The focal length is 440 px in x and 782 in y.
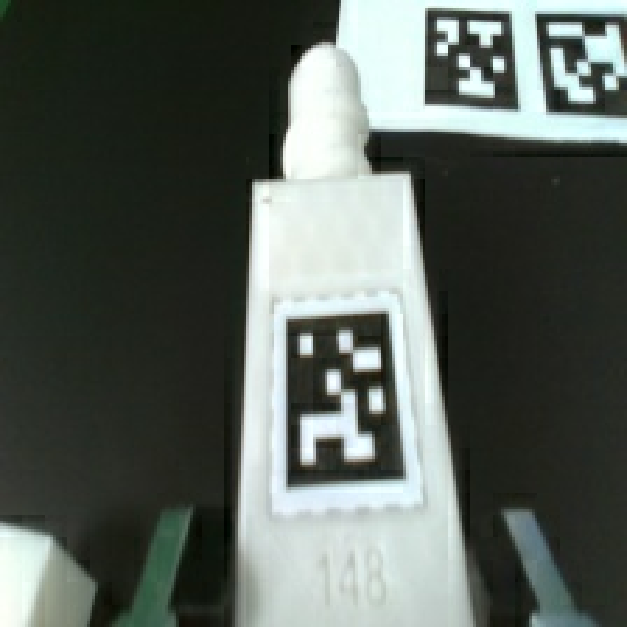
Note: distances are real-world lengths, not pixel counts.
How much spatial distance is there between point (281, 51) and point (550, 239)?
158 mm

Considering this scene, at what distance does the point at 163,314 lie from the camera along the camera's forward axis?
20.9 centimetres

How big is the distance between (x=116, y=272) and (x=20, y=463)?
0.205ft

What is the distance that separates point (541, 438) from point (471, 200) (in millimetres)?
72

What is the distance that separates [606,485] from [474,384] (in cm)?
5.0

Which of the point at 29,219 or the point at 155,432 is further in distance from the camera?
the point at 29,219

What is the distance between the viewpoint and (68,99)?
0.887ft

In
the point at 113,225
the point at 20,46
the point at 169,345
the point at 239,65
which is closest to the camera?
the point at 169,345

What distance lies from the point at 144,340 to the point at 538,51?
222 mm

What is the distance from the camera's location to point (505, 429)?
6.84 inches

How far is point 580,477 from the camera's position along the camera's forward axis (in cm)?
16.5

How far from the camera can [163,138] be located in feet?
0.82

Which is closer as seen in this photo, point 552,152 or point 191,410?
point 191,410

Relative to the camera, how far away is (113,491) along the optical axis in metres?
0.18

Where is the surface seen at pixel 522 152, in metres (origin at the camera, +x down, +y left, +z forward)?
(-0.044, -0.101, 0.220)

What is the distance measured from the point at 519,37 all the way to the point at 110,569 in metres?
0.25

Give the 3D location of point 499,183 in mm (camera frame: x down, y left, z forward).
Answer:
(-34, -88, 216)

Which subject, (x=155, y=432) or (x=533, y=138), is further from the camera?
(x=533, y=138)

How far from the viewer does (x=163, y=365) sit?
199mm

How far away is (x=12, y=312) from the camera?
219mm

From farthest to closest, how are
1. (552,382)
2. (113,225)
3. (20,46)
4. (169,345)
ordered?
(20,46)
(113,225)
(169,345)
(552,382)

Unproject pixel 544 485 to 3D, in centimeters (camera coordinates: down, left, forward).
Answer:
(3.7, -8.4, 16.5)

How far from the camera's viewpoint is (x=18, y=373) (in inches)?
8.10
